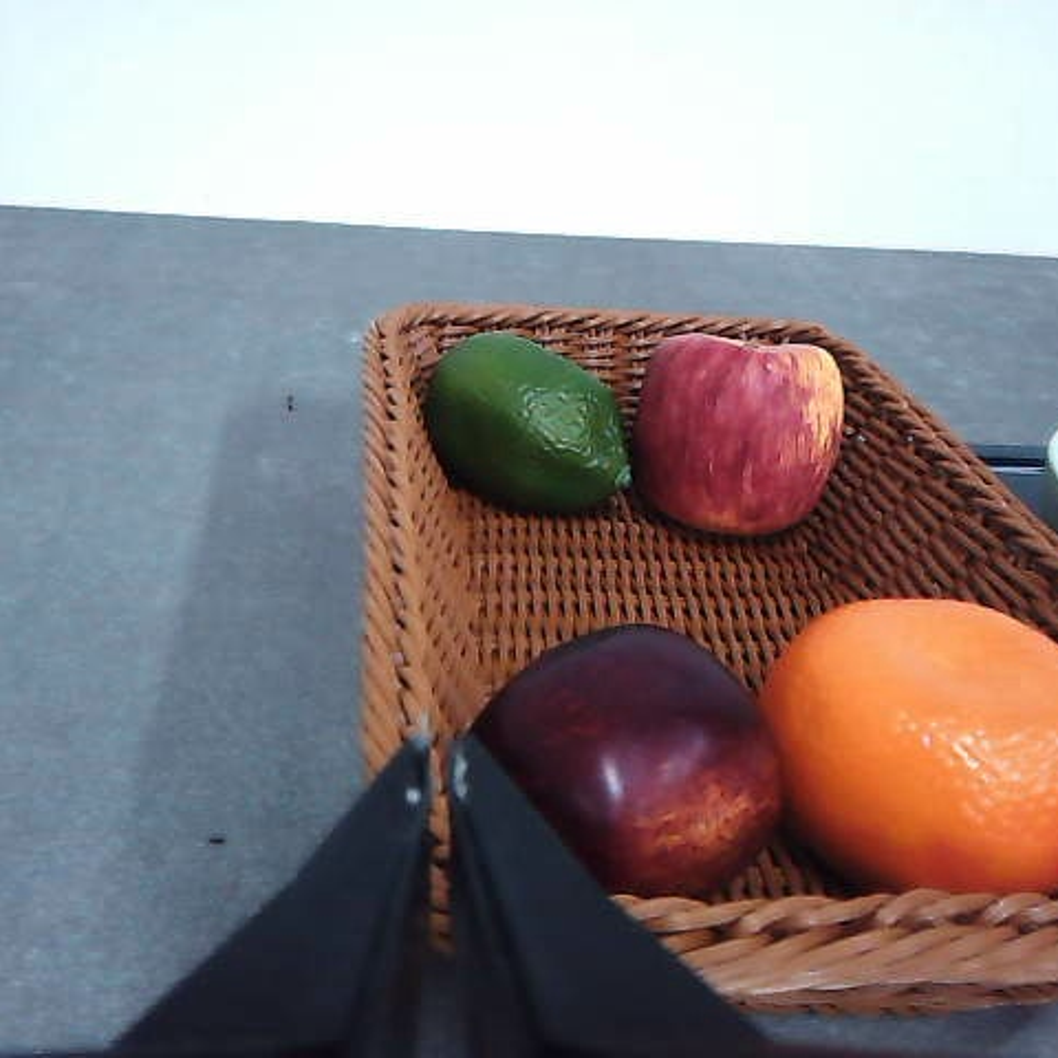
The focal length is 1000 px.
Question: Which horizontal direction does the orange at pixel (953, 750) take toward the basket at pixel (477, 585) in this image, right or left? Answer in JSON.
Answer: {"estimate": "left"}

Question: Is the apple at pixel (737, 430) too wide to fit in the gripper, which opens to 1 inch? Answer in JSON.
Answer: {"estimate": true}

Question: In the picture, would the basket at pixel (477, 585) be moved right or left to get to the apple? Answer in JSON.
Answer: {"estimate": "right"}

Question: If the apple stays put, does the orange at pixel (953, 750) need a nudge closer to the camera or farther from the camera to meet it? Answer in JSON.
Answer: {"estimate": "farther"}

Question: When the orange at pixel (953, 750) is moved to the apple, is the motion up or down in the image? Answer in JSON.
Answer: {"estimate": "up"}

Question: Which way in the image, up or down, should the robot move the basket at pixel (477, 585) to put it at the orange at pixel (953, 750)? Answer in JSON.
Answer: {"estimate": "down"}

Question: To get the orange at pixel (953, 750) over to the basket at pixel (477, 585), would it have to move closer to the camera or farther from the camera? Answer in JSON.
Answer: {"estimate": "farther"}

